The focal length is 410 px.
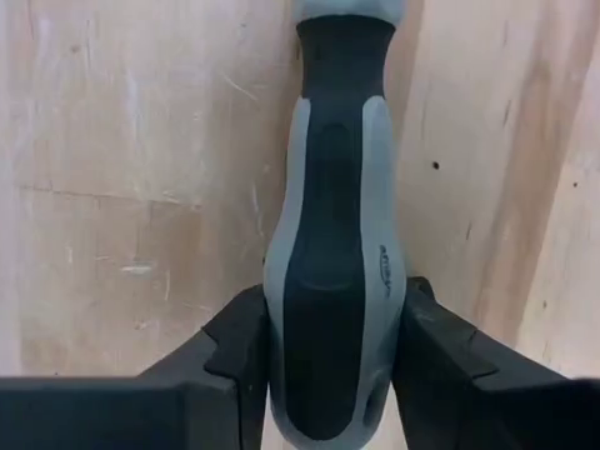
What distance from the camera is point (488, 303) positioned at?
0.309 ft

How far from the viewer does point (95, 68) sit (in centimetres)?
7.5

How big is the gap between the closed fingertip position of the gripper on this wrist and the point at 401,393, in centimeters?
3.0

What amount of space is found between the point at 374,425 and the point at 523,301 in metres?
0.045

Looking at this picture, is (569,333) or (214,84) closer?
(214,84)

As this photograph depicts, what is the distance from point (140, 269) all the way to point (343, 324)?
0.044 m

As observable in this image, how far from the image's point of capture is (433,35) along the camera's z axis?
0.258 ft

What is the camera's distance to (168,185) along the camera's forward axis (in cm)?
8.2

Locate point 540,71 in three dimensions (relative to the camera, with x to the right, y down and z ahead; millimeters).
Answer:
(48, -31, 82)

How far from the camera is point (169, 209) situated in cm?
8.3

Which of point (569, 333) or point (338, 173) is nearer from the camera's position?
point (338, 173)

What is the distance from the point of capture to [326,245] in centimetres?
7.5

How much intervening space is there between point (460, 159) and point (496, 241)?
0.021 meters

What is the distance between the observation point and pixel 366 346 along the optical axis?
0.077 m

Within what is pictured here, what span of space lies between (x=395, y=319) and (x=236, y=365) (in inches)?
1.34

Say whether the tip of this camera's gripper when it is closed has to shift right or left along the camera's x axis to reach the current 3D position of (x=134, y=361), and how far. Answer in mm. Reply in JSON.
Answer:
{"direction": "left", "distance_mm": 47}

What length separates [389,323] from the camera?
0.079 m

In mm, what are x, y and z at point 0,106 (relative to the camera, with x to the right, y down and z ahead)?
(-57, -22, 76)

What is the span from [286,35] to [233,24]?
1.0 cm

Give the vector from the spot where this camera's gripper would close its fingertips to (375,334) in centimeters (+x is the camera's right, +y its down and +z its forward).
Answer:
(0.6, 0.1, -3.2)

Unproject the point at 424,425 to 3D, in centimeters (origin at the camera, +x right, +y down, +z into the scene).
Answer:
(2.4, 3.9, 7.8)

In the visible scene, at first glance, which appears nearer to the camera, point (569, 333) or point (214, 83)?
point (214, 83)

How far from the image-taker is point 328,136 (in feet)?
0.246

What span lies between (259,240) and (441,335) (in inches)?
1.61
